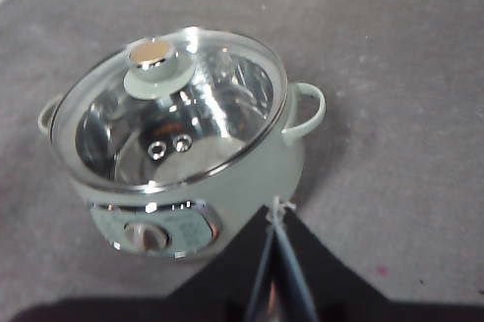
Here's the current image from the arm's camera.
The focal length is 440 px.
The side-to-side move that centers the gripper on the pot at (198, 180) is 7 centimetres to the left.
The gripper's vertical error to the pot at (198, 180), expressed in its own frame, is 10 centimetres down.
